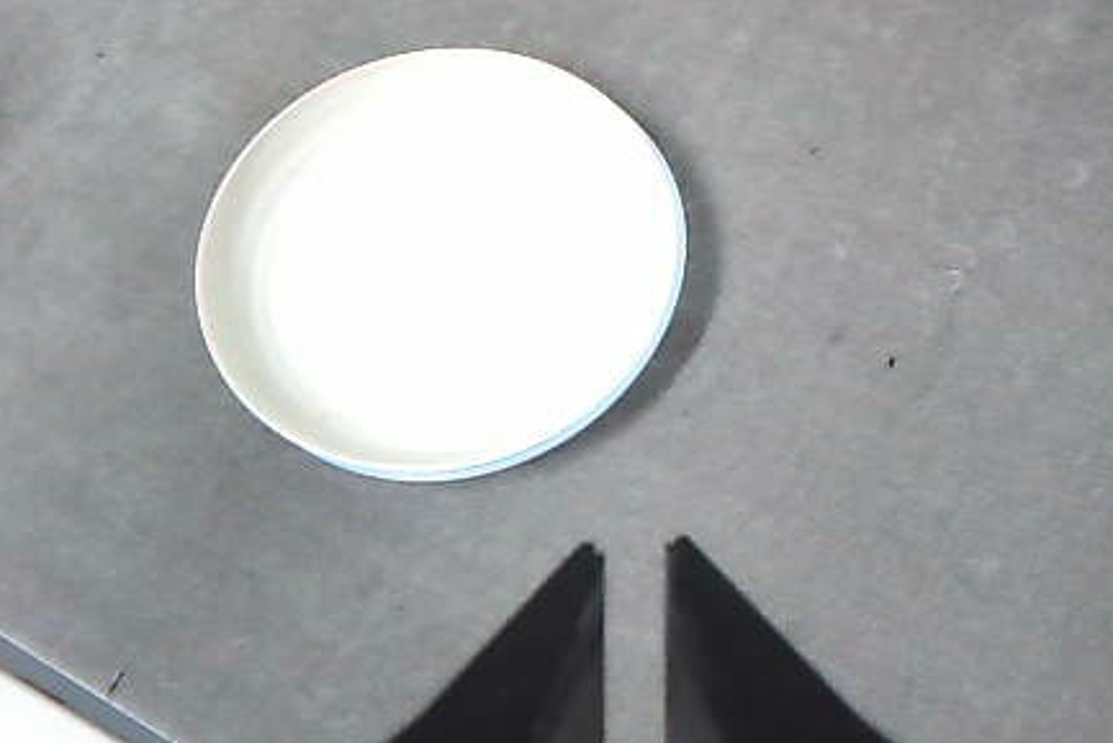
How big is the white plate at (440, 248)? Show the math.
Real size ~ 19.9 cm
Opposite edges: (295, 443), (584, 82)
Apparent size = sqrt((584 - 295)**2 + (443 - 82)**2) = 462 px
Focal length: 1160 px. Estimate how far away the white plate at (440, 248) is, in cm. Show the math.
Depth = focal length * real size / apparent size = 1160 * 19.9 / 462 = 50.0 cm
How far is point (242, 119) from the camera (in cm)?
57.2
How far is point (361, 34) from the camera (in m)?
0.587
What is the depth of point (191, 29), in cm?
60.2
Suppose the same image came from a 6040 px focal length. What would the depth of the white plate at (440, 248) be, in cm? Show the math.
Depth = focal length * real size / apparent size = 6040 * 19.9 / 462 = 260.2 cm
